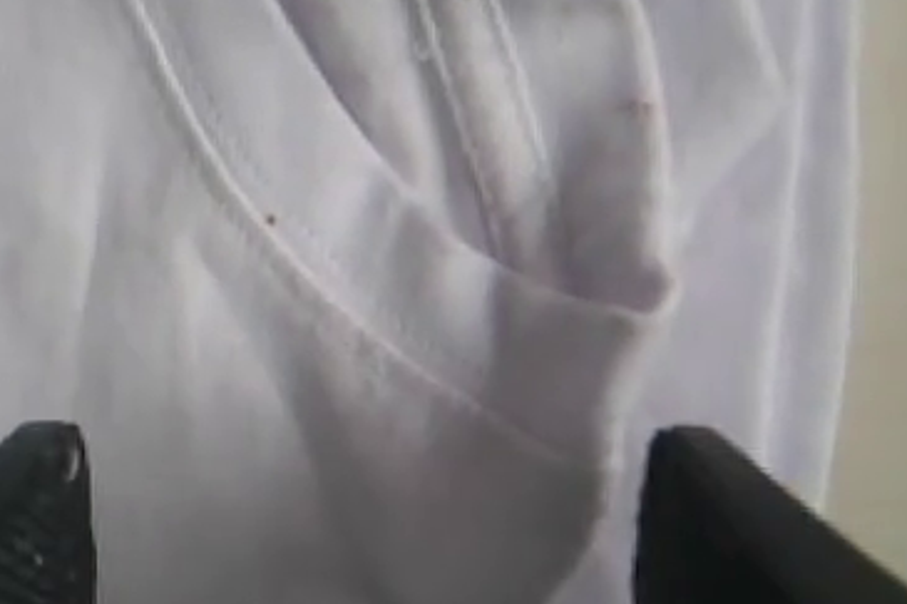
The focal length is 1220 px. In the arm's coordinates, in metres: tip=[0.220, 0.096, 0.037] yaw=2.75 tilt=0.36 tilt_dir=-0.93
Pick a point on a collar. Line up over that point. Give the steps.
Collar: pixel (321, 282)
Where the gripper would land: (447, 374)
Gap right in the image ≈ -0.017 m
Gap up in the image ≈ 0.010 m
Image right, in the arm's axes = (cos(yaw), sin(yaw)) = (cos(2.75), sin(2.75)) = (-0.924, 0.382)
Image up, in the arm's axes = (-sin(yaw), cos(yaw)) = (-0.382, -0.924)
Move = gap right × image right + gap up × image up = -0.017 × (-0.924, 0.382) + 0.010 × (-0.382, -0.924) = (0.012, -0.016) m
New position = tip + move = (0.220, 0.096) + (0.012, -0.016) = (0.232, 0.080) m
Distance to move = √(0.012² + (-0.016)²) = 0.02000 m
Lined up before moving (within 0.02 m)? 0.02000 ≥ 0.02, so no
